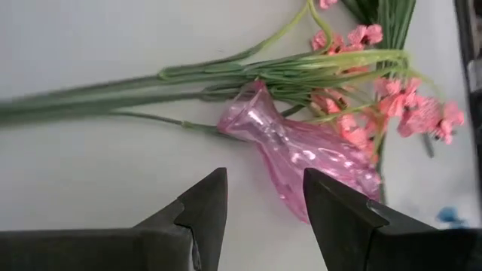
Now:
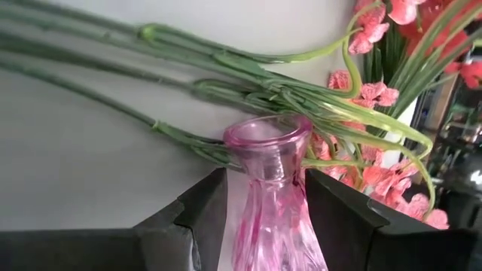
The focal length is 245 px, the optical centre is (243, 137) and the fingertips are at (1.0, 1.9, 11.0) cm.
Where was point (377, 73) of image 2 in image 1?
[369, 10]
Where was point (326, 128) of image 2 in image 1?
[321, 84]
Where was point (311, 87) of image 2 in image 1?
[282, 60]
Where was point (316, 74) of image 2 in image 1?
[299, 43]
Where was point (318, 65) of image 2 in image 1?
[297, 37]
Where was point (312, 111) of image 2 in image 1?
[299, 77]
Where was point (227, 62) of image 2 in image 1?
[214, 71]
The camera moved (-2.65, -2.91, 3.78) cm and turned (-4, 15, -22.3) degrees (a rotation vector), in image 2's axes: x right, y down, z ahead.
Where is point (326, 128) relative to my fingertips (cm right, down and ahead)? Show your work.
Same point in image 1: (321, 84)
Lens distortion: small
Corrected for the turn = (321, 84) rotated by (4, -15, 22.3) degrees = (273, 90)
Disparity in x = 273 - 326 = -53 px
Pixels from centre = 273 - 243 = 30 px
Depth = (focal length * move right - pixels from centre * move ahead) / disparity = (245 * (-2.65) - 30 * 3.78) / (-53) = (-649.25 - 113.4) / (-53) = -762.65 / (-53) = 14.4 cm
Right of the camera = (x - centre x) * depth / focal length = (326 - 243) * 14.4 / 245 = 4.9 cm
Down from the camera = (y - centre y) * depth / focal length = (128 - 137) * 14.4 / 245 = -0.5 cm
Offset = (right, down, depth) - fingertips = (4.9, -0.5, 14.4) - (1.0, 1.9, 11.0) = (3.9, -2.4, 3.4) cm
If I closed now, would that point be between the fingertips? no
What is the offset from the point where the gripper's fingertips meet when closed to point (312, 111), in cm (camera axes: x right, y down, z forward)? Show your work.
Same point in image 1: (299, 77)
Lens distortion: small
Corrected for the turn = (299, 77) rotated by (4, -15, 22.3) degrees = (257, 75)
Disparity in x = 257 - 312 = -55 px
Pixels from centre = 257 - 243 = 14 px
Depth = (focal length * move right - pixels from centre * move ahead) / disparity = (245 * (-2.65) - 14 * 3.78) / (-55) = (-649.25 - 52.92) / (-55) = -702.17 / (-55) = 12.8 cm
Right of the camera = (x - centre x) * depth / focal length = (312 - 243) * 12.8 / 245 = 3.6 cm
Down from the camera = (y - centre y) * depth / focal length = (111 - 137) * 12.8 / 245 = -1.4 cm
Offset = (right, down, depth) - fingertips = (3.6, -1.4, 12.8) - (1.0, 1.9, 11.0) = (2.6, -3.3, 1.8) cm
If I closed now, would that point be between the fingertips? no
